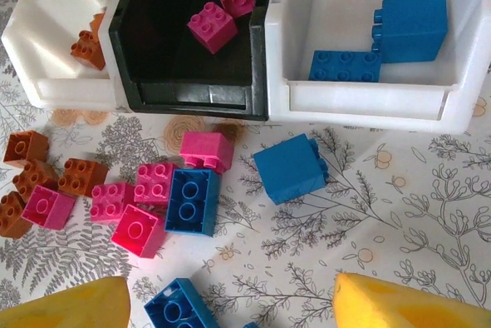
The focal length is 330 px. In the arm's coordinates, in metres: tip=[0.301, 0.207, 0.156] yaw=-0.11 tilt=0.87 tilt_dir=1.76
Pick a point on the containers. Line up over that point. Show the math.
Containers: at (358, 101)
Where the gripper would land: (299, 293)
Offset right in the image ≈ 0.053 m
Offset up in the image ≈ 0.112 m
Image right, in the arm's axes = (cos(yaw), sin(yaw)) = (cos(-0.11), sin(-0.11)) = (0.994, -0.110)
Image up, in the arm's axes = (-sin(yaw), cos(yaw)) = (0.110, 0.994)
Move = offset right × image right + offset up × image up = 0.053 × (0.994, -0.110) + 0.112 × (0.110, 0.994) = (0.065, 0.105) m
New position = tip + move = (0.301, 0.207) + (0.065, 0.105) = (0.366, 0.312) m
Length of the move = √(0.065² + 0.105²) = 0.123 m
Lined up before moving (within 0.02 m)? 0.123 ≥ 0.02, so no
